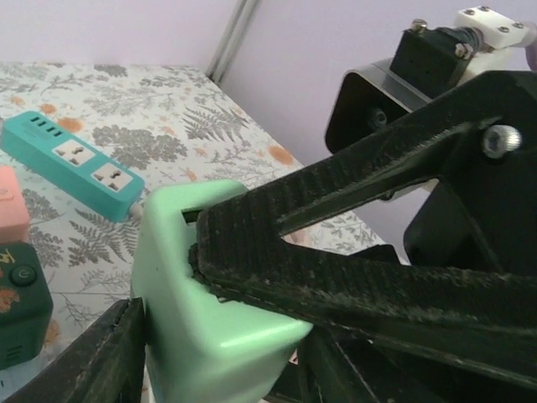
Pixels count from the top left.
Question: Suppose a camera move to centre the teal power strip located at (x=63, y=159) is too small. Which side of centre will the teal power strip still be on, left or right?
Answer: left

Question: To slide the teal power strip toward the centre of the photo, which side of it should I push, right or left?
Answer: left

